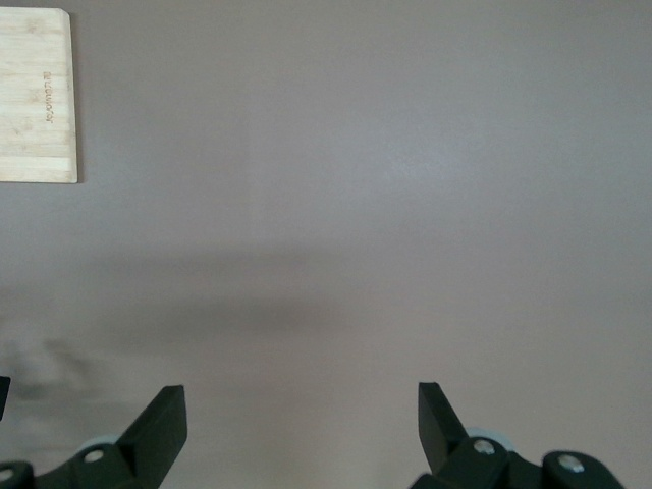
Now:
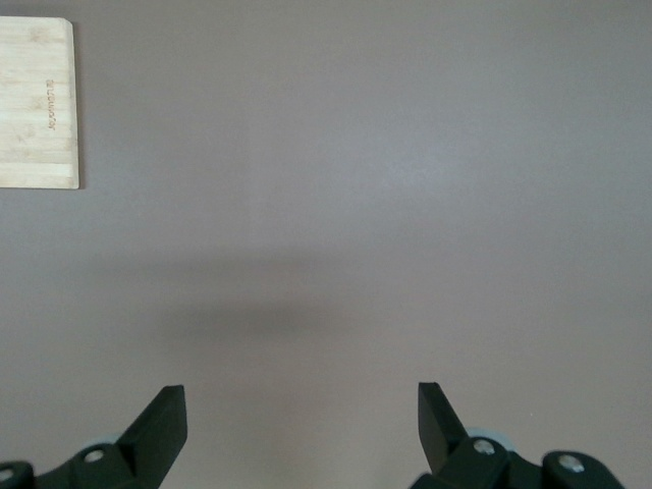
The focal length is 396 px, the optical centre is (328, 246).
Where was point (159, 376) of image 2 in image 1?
[159, 375]
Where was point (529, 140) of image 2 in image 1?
[534, 133]
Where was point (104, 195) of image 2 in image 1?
[103, 189]
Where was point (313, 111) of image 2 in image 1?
[314, 104]
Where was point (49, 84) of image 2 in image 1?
[46, 76]
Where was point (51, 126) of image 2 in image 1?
[49, 119]
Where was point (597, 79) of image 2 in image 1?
[604, 71]
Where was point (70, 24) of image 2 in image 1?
[67, 15]
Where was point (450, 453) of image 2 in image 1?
on the gripper
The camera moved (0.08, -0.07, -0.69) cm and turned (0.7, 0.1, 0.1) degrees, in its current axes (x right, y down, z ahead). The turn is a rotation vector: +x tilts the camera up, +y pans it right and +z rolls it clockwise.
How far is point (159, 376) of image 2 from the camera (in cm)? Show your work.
In image 1: (159, 375)
Lens distortion: small
Without the rotation = (159, 375) rotated by (-0.7, -0.1, -0.1) degrees = (158, 381)
Parallax in y = 381 - 376 = 5 px, too small to triangulate
Depth ~ 62.3 cm
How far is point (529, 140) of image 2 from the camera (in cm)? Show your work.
In image 1: (534, 133)
Lens distortion: small
Without the rotation = (534, 133) rotated by (-0.7, -0.1, -0.1) degrees = (532, 138)
Parallax in x = 532 - 529 = 3 px, too small to triangulate
Depth ~ 56.7 cm
